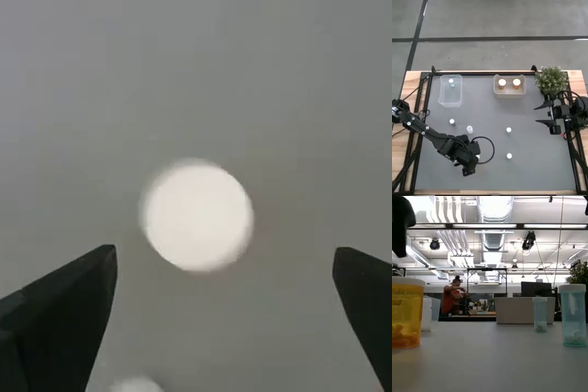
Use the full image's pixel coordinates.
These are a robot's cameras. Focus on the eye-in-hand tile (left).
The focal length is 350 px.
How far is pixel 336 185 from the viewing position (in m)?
0.224

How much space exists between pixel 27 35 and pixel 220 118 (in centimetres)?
12.0

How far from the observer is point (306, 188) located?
8.75 inches

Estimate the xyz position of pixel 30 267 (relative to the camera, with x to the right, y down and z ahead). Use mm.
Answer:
(-96, 42, 204)

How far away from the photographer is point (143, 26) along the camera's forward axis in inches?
8.16

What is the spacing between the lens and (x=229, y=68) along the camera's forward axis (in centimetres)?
21.4

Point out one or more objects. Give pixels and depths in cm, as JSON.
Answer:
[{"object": "cap", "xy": [197, 214], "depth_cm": 15.0}]

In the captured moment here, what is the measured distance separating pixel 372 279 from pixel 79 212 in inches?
6.48

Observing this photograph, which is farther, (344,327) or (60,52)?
(344,327)

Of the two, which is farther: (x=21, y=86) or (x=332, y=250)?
(x=332, y=250)

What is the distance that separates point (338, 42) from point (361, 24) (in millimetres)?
20

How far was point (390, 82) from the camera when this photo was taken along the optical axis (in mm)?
226

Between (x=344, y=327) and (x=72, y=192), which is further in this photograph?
(x=344, y=327)

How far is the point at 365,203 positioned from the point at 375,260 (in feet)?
0.486

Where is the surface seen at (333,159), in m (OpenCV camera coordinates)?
(0.087, -0.023, 0.224)

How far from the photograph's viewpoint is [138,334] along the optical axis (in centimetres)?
21.3

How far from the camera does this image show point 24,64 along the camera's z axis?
0.658 feet

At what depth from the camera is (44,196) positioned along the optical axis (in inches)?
8.04
